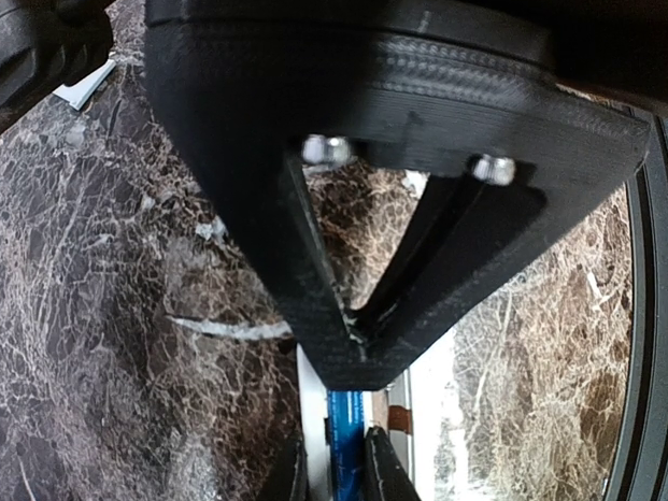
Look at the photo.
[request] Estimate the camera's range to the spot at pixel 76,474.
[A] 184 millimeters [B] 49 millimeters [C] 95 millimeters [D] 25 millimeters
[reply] C
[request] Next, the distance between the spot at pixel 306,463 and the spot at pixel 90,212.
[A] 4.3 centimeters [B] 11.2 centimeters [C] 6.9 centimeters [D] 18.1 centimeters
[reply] B
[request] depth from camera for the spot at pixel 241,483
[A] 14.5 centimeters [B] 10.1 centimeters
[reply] B
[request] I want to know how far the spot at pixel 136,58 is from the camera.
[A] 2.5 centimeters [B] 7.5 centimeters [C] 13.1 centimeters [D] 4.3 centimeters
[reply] C
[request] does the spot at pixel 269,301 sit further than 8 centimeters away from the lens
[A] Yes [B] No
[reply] A
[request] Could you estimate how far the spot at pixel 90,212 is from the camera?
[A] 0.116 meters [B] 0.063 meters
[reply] A
